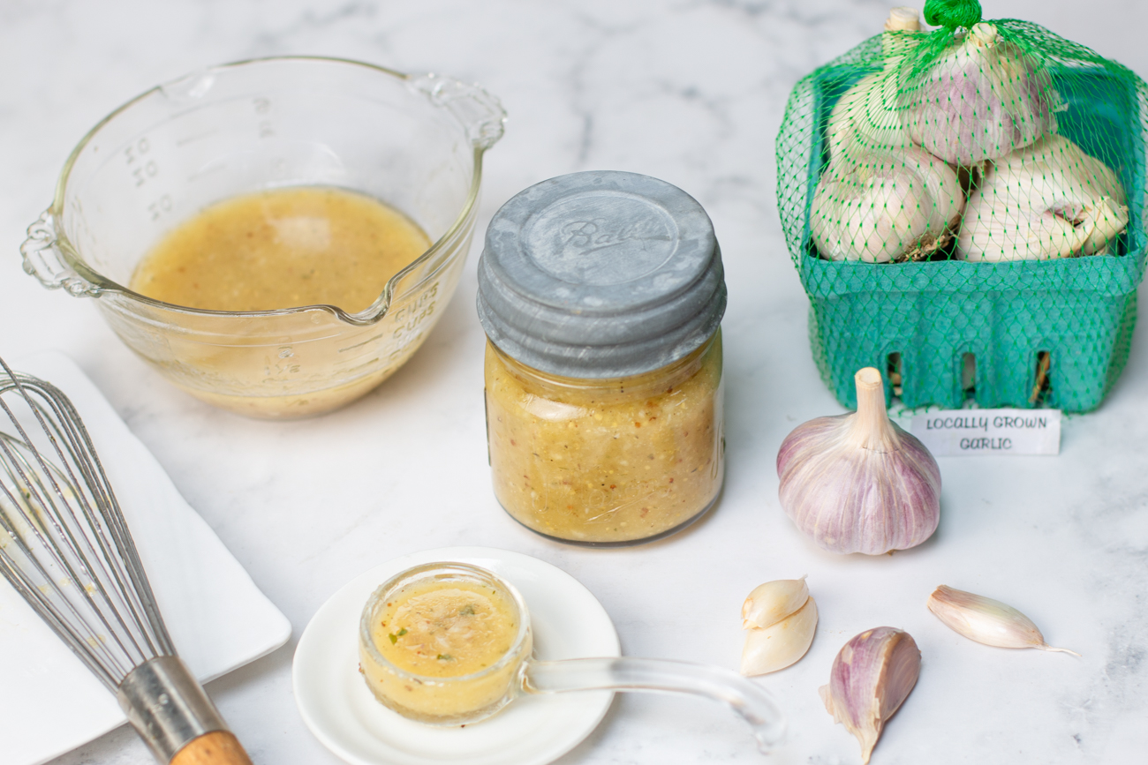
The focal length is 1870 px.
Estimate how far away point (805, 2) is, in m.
0.823
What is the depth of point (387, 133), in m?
0.741
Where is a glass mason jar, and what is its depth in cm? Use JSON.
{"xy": [603, 358], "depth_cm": 54.4}
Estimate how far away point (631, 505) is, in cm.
58.6
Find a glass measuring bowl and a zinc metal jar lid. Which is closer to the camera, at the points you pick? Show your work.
Glass measuring bowl: pixel (252, 157), depth ≈ 74.7 cm
Zinc metal jar lid: pixel (600, 276), depth ≈ 54.8 cm
Comparison: 54.8 < 74.7
Closer: zinc metal jar lid
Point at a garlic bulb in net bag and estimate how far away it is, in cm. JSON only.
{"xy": [1044, 206], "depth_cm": 58.9}
